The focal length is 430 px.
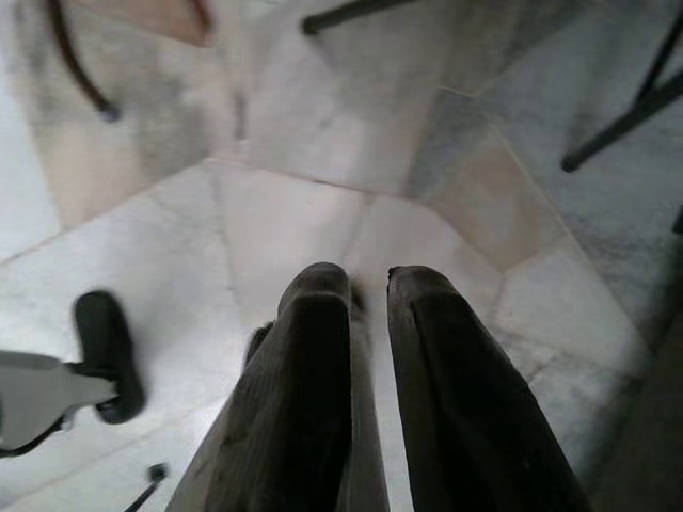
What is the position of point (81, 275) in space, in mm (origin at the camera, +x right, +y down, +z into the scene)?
(-381, 32, 629)

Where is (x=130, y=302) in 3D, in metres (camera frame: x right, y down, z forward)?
(-0.312, 0.072, 0.637)

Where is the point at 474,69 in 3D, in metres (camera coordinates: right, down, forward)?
(0.207, -0.285, 0.662)

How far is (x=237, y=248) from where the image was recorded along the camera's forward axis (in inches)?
25.41

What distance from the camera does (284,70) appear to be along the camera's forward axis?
636mm

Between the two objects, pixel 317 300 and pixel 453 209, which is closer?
pixel 317 300

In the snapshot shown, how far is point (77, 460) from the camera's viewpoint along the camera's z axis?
643mm

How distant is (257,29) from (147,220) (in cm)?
32.4

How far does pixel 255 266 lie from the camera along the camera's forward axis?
2.135 feet

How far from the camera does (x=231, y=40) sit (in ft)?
2.06

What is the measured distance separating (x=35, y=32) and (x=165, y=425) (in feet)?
1.96

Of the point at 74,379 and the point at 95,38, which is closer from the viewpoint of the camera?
the point at 74,379

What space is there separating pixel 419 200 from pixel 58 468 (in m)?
0.68

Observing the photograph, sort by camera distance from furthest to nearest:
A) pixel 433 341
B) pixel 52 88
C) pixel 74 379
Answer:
pixel 52 88 > pixel 74 379 > pixel 433 341

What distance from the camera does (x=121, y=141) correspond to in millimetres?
621

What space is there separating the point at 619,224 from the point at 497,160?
0.23 m

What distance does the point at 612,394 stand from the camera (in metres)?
0.71

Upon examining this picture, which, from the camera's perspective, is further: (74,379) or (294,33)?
(294,33)

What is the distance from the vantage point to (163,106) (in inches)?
24.56

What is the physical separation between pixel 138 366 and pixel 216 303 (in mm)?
152

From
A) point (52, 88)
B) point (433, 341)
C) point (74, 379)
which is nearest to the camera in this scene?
point (433, 341)

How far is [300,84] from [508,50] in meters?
0.33

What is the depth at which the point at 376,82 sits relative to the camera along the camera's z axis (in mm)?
650
